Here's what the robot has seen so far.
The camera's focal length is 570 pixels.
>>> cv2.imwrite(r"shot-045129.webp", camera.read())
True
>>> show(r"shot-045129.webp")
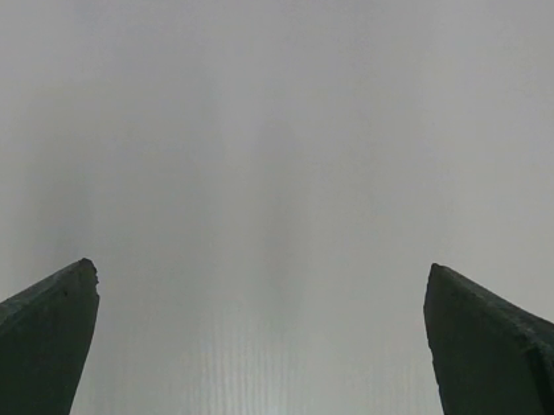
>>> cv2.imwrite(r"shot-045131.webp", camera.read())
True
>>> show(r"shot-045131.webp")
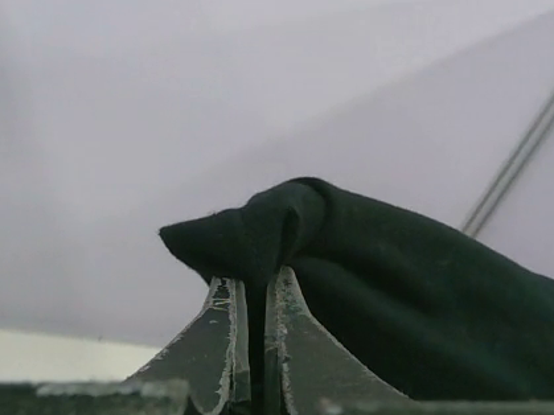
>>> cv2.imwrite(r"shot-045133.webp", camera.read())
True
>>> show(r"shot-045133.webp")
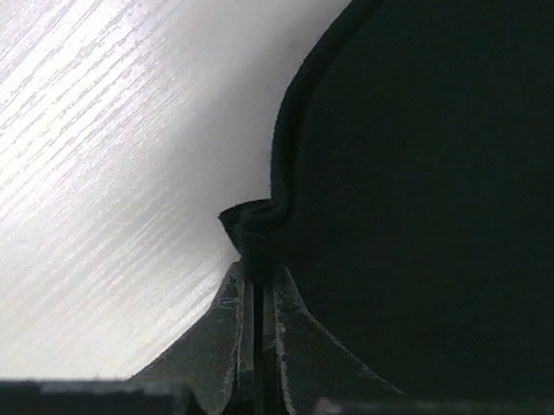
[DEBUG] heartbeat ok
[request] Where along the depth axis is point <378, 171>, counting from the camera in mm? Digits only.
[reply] 173
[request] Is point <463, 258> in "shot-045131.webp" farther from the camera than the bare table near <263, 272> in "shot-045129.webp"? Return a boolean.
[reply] false
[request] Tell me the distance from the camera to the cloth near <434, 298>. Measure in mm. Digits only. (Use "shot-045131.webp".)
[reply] 164
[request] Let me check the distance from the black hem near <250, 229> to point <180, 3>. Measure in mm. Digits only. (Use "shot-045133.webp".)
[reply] 68
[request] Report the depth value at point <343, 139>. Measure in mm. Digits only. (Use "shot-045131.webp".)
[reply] 944
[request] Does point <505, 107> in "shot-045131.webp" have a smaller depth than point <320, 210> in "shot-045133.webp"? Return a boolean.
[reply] false
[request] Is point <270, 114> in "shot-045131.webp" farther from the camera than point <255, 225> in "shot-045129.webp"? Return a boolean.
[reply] true
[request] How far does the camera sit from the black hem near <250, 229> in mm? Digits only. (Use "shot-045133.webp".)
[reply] 173
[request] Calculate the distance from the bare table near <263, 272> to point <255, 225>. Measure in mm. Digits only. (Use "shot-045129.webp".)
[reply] 30
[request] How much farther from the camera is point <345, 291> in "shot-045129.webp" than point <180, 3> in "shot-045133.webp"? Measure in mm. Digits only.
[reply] 206
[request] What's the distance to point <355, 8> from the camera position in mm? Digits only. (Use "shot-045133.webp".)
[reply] 162
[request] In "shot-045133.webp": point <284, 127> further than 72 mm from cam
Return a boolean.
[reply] true
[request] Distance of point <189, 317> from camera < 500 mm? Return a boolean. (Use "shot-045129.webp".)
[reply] true
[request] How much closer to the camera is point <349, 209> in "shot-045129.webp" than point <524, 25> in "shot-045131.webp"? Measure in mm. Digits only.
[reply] 590
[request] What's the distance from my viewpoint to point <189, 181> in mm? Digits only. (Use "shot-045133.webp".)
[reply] 173
